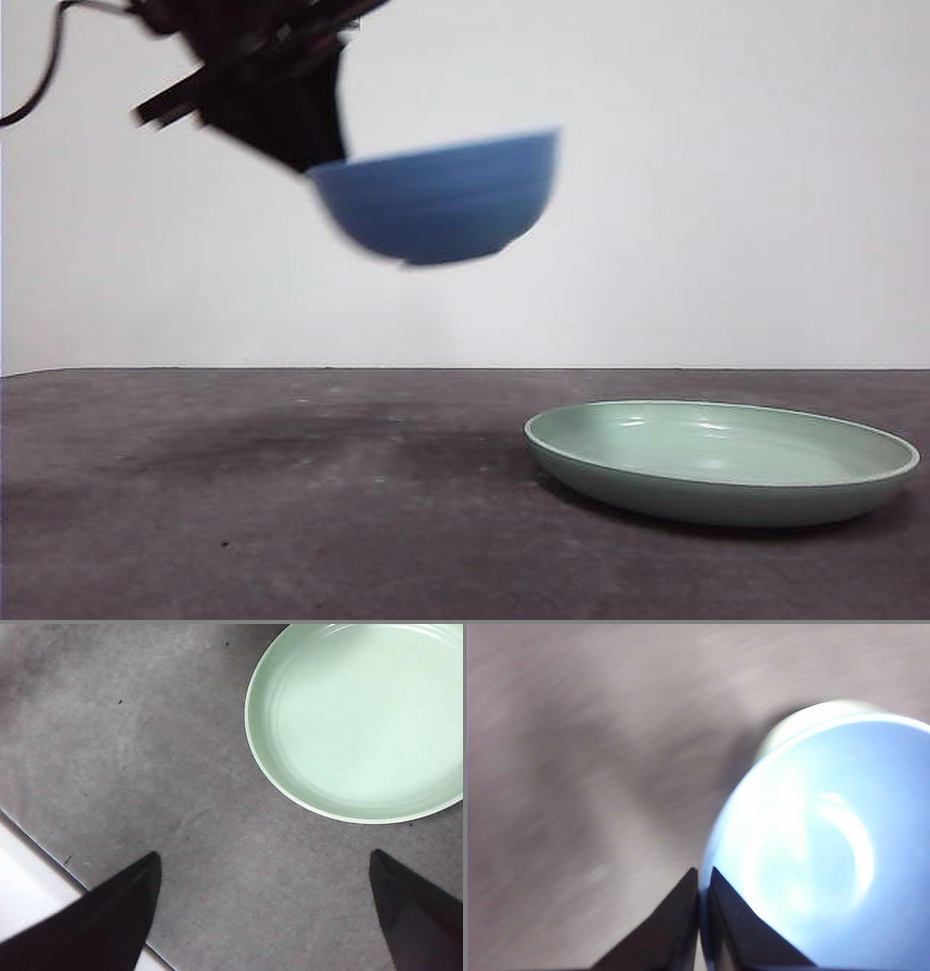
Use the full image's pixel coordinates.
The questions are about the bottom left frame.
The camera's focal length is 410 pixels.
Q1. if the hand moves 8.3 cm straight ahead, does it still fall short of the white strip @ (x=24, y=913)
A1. Yes

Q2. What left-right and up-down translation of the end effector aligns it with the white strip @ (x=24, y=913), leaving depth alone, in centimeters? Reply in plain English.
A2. To line the gripper up with the white strip @ (x=24, y=913), it should move 20.7 cm left and 17.1 cm down.

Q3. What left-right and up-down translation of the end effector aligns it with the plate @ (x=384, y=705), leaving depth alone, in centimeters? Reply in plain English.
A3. Lining the jaws up with the plate @ (x=384, y=705) requires a translation of 9.5 cm right and 0.0 cm up.

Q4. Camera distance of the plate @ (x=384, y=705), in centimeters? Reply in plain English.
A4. Looking through the camera, the plate @ (x=384, y=705) is about 32.6 cm away.

